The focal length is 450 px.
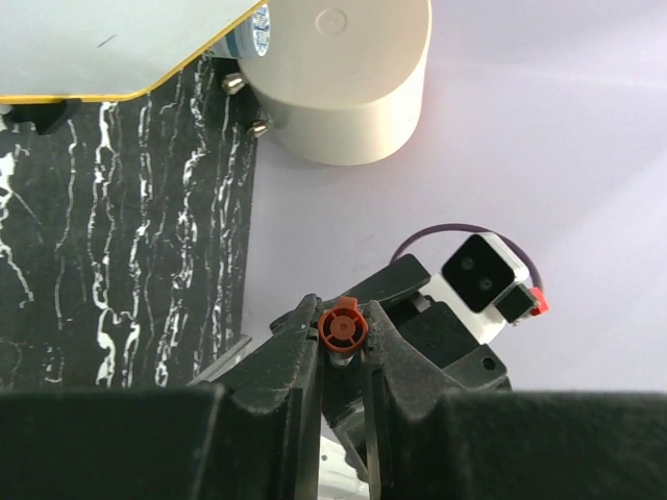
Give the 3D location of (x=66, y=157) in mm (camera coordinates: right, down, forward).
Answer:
(-186, -64, 319)

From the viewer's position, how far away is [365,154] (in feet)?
2.076

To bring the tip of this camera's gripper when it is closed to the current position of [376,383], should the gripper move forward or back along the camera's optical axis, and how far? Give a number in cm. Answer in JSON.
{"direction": "back", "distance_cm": 6.9}

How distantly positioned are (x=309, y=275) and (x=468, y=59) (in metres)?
0.439

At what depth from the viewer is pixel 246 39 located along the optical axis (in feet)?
1.515

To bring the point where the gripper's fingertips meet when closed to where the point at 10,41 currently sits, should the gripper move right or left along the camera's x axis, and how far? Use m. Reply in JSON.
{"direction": "left", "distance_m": 0.137}

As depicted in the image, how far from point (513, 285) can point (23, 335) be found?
31.9 cm

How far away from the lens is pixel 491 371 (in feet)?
0.818

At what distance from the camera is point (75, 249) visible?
340 millimetres

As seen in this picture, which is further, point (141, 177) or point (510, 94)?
point (510, 94)

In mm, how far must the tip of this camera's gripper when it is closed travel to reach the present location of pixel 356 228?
612

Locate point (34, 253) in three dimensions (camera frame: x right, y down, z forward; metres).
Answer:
(-0.196, 0.002, 0.301)

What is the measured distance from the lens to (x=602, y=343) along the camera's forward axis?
714 mm

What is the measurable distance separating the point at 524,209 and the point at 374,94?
0.355 m

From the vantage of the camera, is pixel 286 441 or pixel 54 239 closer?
pixel 286 441

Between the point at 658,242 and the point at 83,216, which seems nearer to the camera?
the point at 83,216

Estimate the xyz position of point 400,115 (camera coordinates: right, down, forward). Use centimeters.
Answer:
(8.7, -17.3, 57.6)

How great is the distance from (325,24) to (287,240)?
0.351 meters

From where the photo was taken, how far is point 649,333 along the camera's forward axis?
2.296 ft

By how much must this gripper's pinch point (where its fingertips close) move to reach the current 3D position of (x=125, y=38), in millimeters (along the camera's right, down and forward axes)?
(-115, -133, 96)

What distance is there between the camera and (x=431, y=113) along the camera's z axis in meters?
0.731

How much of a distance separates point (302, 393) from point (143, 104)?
0.395m

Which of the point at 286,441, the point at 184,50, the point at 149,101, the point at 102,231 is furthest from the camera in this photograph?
the point at 149,101

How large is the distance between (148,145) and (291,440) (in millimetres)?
406

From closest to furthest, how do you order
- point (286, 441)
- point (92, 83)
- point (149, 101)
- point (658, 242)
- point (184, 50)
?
point (286, 441)
point (92, 83)
point (184, 50)
point (149, 101)
point (658, 242)

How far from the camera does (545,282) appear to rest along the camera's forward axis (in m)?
0.721

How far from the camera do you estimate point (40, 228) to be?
0.302m
